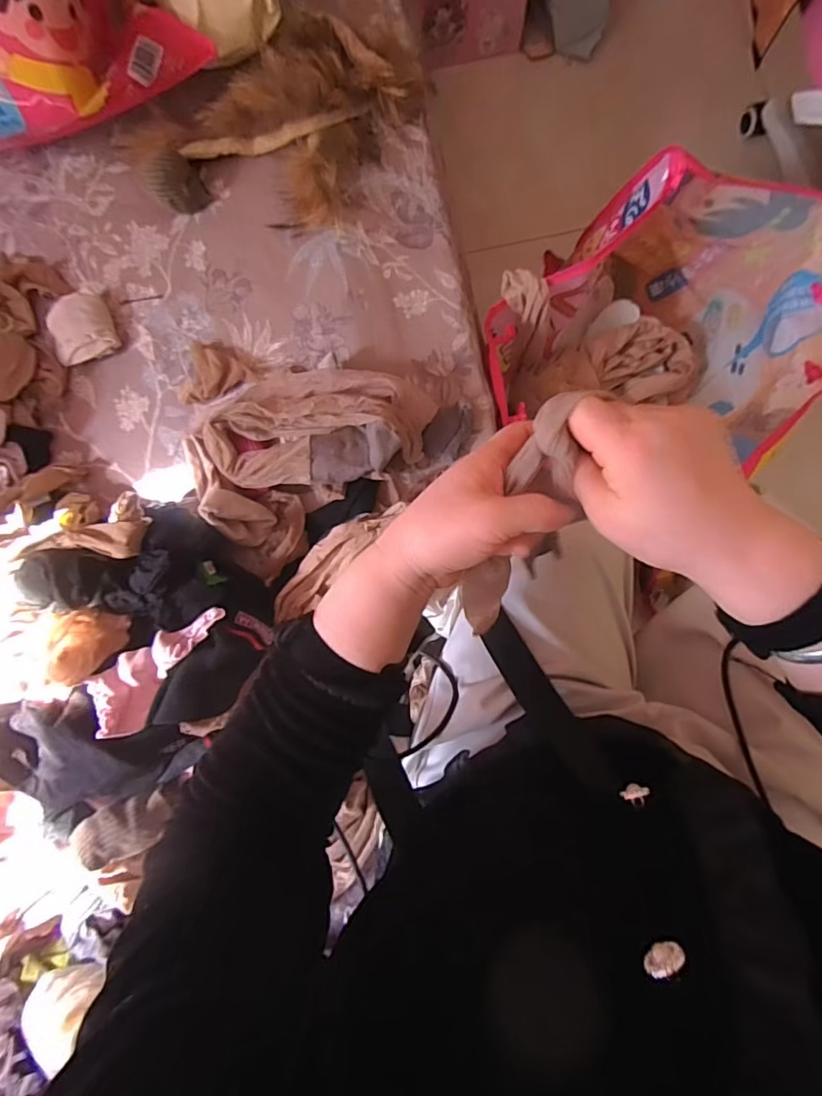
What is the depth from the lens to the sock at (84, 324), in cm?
59.5
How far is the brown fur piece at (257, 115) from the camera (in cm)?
59.8
